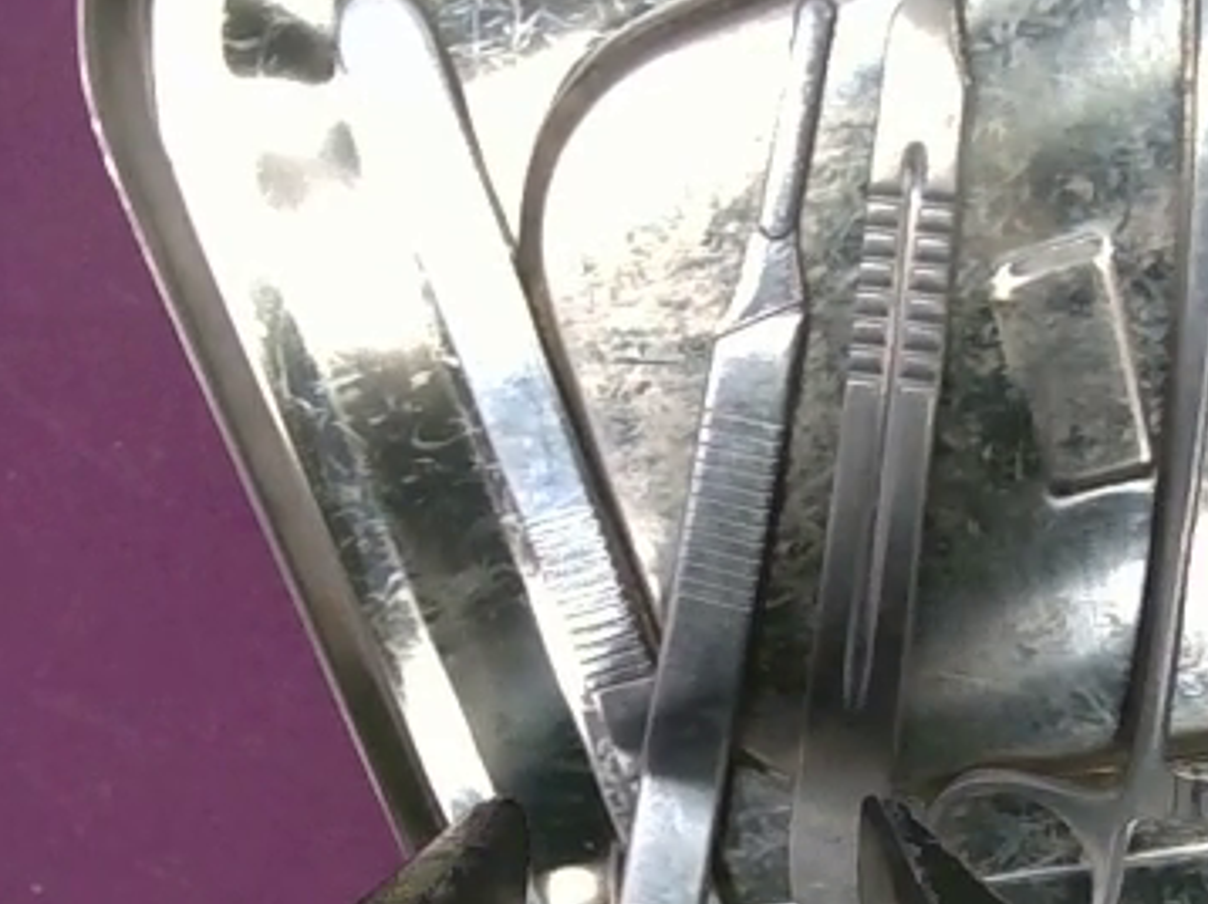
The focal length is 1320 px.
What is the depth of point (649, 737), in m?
0.16
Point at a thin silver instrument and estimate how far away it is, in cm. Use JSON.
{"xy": [906, 268], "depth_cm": 13.9}
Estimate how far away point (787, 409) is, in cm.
14.7
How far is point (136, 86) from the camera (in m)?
0.15
